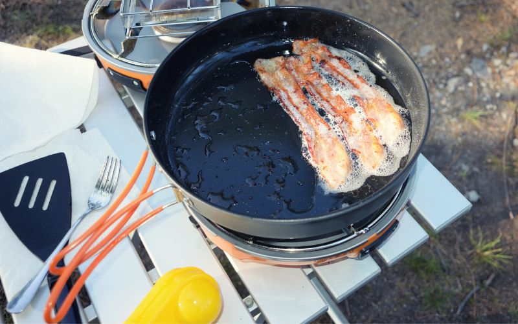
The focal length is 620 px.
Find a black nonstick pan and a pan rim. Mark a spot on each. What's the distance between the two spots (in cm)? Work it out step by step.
Black nonstick pan: at (258, 133), depth ≈ 60.4 cm
Pan rim: at (312, 218), depth ≈ 49.2 cm
Difference across the image ≈ 8.4 cm
Depth difference = 60.4 - 49.2 = 11.2 cm
Distance = √(difference across the image² + depth difference²) = √(8.4² + 11.2²) = 14.0 cm
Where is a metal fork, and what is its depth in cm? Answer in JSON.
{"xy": [92, 205], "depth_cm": 62.3}
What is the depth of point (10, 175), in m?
0.637
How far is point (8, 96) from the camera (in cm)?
68.3
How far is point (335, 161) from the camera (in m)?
0.578
